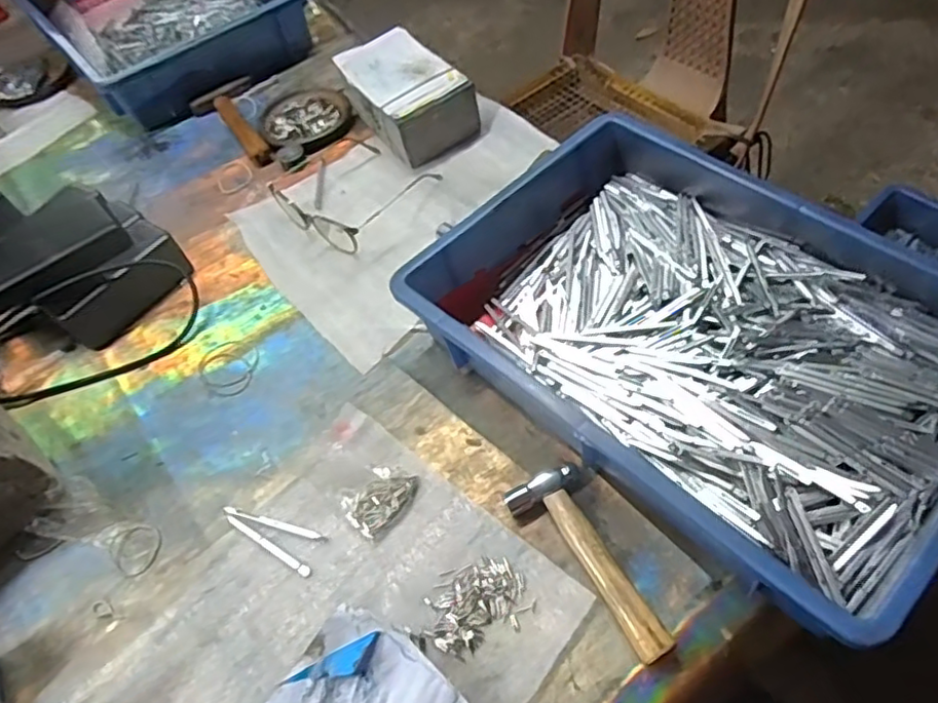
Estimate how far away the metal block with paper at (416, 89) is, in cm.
74.5
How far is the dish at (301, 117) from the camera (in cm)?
79.8
